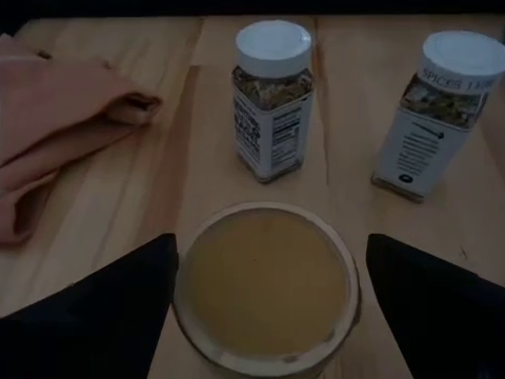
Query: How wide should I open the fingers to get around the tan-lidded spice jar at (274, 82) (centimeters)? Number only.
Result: 5.3
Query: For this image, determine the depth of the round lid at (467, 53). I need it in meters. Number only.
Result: 0.182
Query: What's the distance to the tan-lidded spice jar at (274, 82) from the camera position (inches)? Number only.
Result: 8.0
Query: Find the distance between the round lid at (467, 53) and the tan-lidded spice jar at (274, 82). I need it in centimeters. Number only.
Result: 10.5
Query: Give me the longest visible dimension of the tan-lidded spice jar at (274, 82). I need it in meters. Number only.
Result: 0.109
